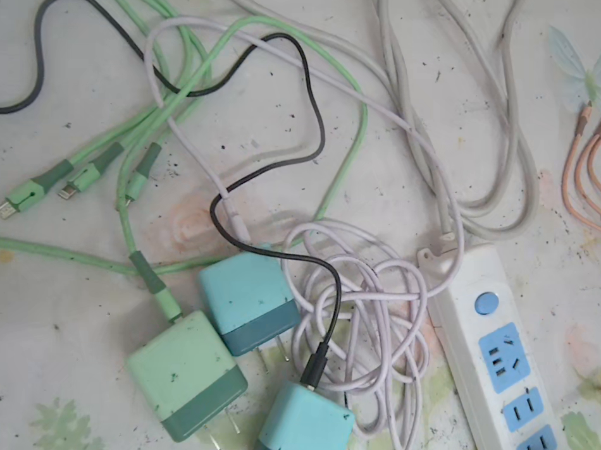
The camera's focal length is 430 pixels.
90 mm of clearance, enough for the teal charger seen at (252,306)? Write 1 for yes and 0 for no.
Answer:
1
Depth reading at the teal charger seen at (252,306) (mm)? Leave out the unit.
Answer:
217
What depth does the camera see the white power strip at (mm)? Leave out the unit.
Answer:
269
